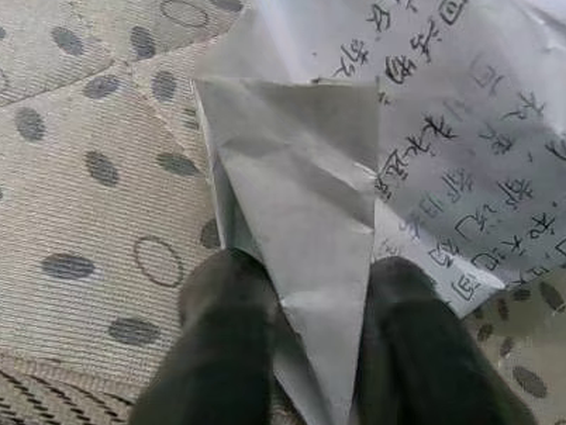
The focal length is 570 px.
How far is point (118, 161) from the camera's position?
0.357ft

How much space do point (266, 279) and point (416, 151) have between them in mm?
35

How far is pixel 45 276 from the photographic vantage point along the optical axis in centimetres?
9.3

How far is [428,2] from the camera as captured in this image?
93 mm

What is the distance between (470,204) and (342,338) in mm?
36

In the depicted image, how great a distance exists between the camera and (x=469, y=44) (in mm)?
92

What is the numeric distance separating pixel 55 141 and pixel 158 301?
3.8 cm

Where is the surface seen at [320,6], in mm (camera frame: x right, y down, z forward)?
(6, -36, 103)

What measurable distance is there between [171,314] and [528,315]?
0.071 metres

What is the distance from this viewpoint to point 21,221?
9.7cm

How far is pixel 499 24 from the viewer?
0.089 m

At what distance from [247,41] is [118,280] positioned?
5.4 centimetres

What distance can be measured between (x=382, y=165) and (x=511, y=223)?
2.5cm

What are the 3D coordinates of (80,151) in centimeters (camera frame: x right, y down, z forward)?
(-3.8, -1.1, 10.8)

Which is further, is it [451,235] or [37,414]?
[451,235]

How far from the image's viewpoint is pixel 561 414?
0.111 meters

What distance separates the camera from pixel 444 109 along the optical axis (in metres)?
0.097

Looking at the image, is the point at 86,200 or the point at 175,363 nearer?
the point at 175,363

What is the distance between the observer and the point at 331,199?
9.1 centimetres

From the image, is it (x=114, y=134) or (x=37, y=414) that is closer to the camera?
(x=37, y=414)

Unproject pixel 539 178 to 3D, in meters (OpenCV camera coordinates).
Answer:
(0.041, -0.005, 0.095)
